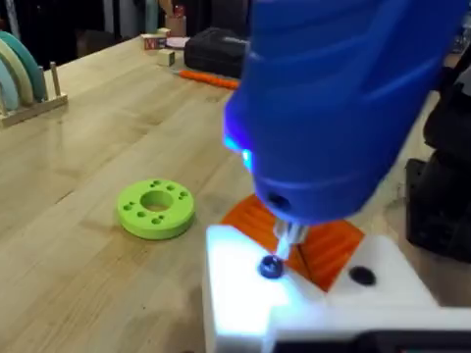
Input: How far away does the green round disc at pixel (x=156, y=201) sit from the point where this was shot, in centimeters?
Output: 42.6
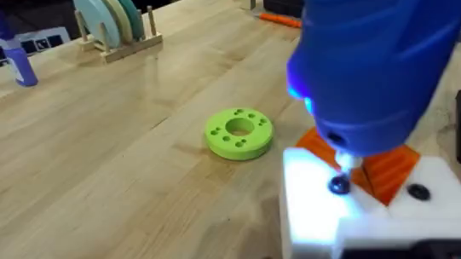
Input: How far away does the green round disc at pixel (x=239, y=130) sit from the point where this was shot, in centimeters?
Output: 42.6
